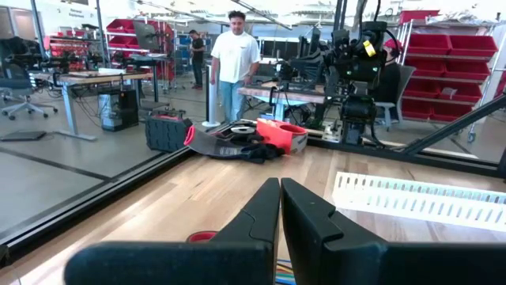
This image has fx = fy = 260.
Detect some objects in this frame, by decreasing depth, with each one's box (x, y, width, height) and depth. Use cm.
- red storage bin: [107, 19, 27, 14], 413.4 cm
- red storage bin: [399, 10, 41, 14], 342.9 cm
- red storage bin: [404, 79, 36, 19], 340.2 cm
- office chair: [0, 63, 58, 57], 336.0 cm
- red storage bin: [439, 82, 43, 21], 333.0 cm
- red storage bin: [405, 59, 40, 18], 331.6 cm
- red storage bin: [408, 34, 43, 21], 325.8 cm
- red storage bin: [444, 61, 46, 20], 321.8 cm
- red storage bin: [449, 36, 49, 21], 309.3 cm
- wooden workbench: [33, 72, 120, 69], 301.6 cm
- wooden workbench: [0, 147, 506, 138], 46.3 cm
- white plastic basket: [333, 172, 173, 60], 41.4 cm

